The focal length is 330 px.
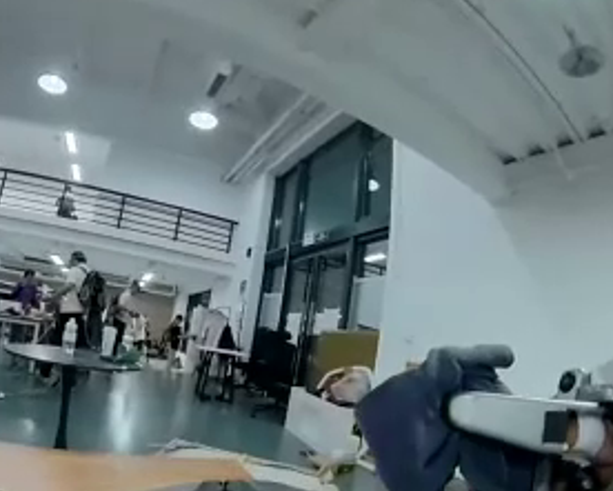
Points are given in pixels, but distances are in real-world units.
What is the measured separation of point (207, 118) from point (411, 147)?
4.980m

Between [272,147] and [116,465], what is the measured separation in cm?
635.5

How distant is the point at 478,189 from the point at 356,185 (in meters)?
2.592

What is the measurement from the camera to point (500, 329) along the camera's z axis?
2640 millimetres

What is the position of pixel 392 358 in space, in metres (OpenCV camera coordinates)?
(0.909, 1.124, 3.367)

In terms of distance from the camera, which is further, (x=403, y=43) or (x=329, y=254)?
(x=329, y=254)

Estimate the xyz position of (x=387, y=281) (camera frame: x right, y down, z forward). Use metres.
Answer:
(0.891, 0.371, 3.750)

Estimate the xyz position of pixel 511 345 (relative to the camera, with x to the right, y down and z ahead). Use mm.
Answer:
(1663, 711, 2522)

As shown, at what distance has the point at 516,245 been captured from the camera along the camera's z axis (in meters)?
2.741

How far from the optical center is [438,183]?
358.0 cm

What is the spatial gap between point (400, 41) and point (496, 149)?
133.6 cm

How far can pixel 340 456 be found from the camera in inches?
103.53

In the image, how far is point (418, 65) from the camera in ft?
6.538

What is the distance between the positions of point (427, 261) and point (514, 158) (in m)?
1.228

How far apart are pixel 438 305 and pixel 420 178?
140.3 centimetres

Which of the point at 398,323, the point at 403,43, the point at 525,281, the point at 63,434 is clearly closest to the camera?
the point at 63,434

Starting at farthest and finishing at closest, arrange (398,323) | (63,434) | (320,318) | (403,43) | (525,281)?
1. (320,318)
2. (398,323)
3. (525,281)
4. (403,43)
5. (63,434)

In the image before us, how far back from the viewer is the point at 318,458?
2.552 metres

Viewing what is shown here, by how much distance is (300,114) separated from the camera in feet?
19.136

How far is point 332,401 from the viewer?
355.0cm

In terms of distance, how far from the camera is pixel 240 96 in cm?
602.7

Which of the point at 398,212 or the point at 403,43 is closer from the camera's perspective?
the point at 403,43

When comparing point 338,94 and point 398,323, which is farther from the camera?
point 398,323
